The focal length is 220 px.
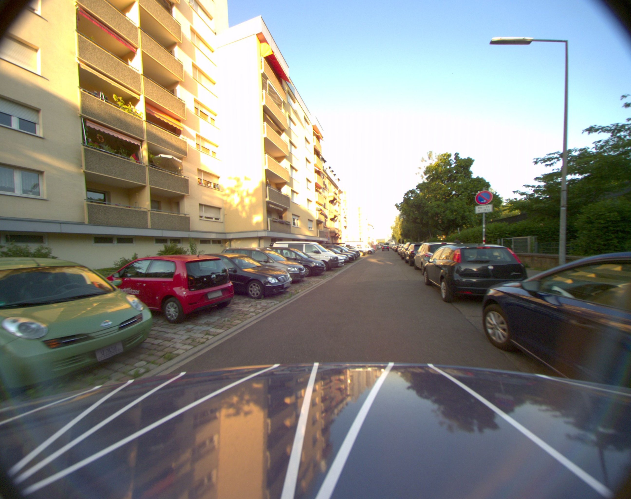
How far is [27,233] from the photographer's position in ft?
29.5

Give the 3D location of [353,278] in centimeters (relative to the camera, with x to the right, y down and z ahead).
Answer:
(196, 139, 1171)

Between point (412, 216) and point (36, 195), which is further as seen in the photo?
point (412, 216)

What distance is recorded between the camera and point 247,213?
1913 centimetres

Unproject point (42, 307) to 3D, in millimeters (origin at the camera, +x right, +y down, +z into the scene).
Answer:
(-3961, 805, 3199)

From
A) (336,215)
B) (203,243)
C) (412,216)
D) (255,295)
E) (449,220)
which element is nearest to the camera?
(255,295)

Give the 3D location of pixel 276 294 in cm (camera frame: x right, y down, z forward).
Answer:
(-134, 142, 739)

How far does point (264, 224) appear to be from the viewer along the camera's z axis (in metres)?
18.8

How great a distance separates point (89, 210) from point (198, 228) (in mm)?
6591

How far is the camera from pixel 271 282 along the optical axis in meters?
7.31

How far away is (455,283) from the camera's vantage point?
5183 mm

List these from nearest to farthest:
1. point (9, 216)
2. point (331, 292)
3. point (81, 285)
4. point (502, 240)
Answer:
point (81, 285)
point (331, 292)
point (9, 216)
point (502, 240)

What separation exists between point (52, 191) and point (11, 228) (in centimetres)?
238

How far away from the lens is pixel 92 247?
1145cm

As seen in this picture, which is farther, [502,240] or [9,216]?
[502,240]

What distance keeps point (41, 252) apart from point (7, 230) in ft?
5.08

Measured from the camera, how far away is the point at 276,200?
796 inches

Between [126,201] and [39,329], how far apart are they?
14847 mm

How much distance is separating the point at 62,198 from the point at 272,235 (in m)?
11.7

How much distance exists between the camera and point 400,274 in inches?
455

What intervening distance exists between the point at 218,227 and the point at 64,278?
1622cm

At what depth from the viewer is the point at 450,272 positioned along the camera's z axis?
5312 millimetres
